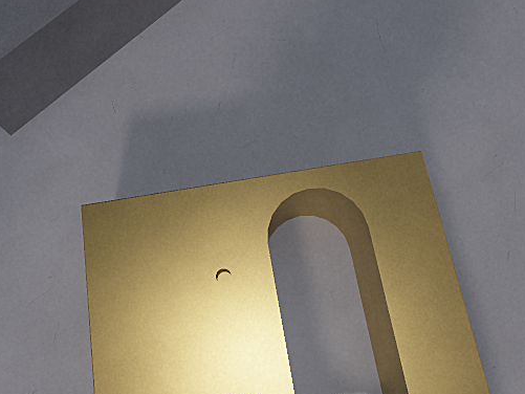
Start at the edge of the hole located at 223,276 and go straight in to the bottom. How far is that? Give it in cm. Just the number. 0.9
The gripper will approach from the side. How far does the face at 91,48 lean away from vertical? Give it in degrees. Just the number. 0
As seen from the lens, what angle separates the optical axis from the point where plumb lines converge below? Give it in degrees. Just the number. 16
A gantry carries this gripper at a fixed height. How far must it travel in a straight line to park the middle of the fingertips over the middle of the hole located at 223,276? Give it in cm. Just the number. 5.1
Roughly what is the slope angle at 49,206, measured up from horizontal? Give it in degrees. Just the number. 0
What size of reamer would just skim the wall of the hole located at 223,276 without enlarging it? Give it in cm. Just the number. 0.6
